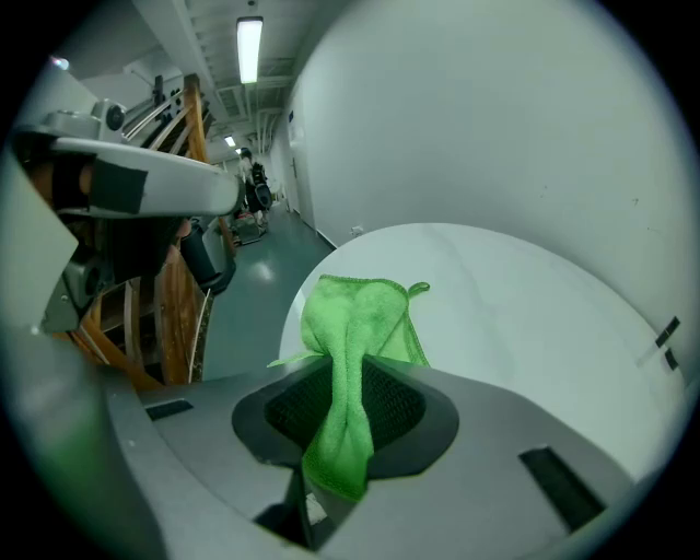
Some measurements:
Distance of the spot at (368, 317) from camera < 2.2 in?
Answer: no
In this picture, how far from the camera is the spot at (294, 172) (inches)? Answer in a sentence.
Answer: Seen from the camera, the spot at (294, 172) lies at a depth of 98.4 in.
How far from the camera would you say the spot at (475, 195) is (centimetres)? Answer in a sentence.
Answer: The z-distance from the camera to the spot at (475, 195) is 44.2 cm.
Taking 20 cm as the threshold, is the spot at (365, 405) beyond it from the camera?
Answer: no
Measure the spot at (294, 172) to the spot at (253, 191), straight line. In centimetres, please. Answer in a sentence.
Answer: The segment joining the spot at (294, 172) and the spot at (253, 191) has a length of 79.6 cm.
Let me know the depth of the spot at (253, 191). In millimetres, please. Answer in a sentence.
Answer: The distance between the lens and the spot at (253, 191) is 2206 mm.
